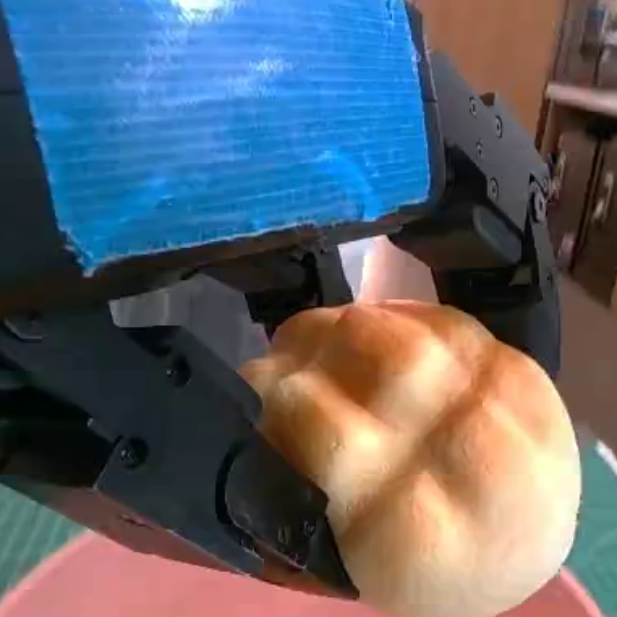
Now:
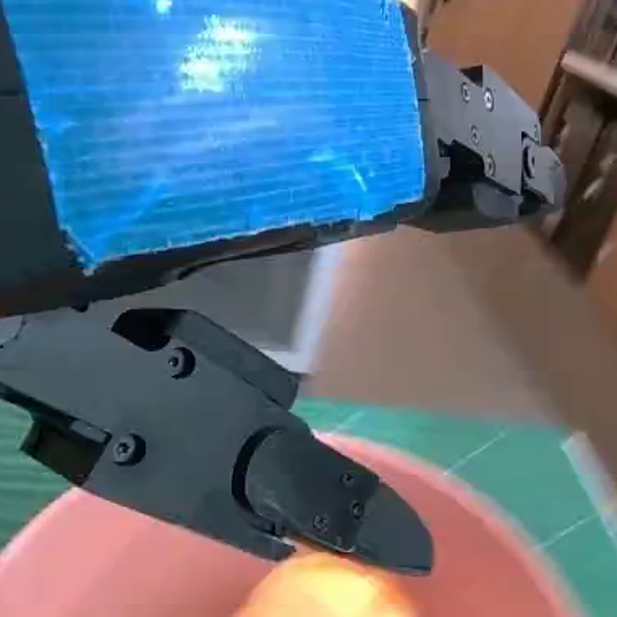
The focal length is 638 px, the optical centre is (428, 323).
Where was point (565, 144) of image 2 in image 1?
[565, 173]
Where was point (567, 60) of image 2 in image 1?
[552, 91]
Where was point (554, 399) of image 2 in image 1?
[601, 422]
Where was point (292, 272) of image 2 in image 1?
hidden
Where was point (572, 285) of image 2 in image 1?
[599, 307]
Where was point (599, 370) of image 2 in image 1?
out of view
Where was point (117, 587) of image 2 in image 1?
out of view
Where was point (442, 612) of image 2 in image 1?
out of view
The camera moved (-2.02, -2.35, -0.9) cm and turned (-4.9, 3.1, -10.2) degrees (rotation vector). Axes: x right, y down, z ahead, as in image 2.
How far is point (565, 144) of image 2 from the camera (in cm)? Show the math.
In image 1: (565, 173)
Lens distortion: small
Without the rotation = (565, 173) rotated by (4.9, -3.1, 10.2) degrees = (561, 141)
Disparity in x = 561 - 565 = -4 px, too small to triangulate
Depth by eye ≈ 322.9 cm
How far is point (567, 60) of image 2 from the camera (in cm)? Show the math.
In image 1: (552, 91)
Lens distortion: small
Without the rotation = (552, 91) rotated by (4.9, -3.1, 10.2) degrees = (565, 54)
Disparity in y = 54 - 60 = -6 px, too small to triangulate
Depth by eye ≈ 331.4 cm
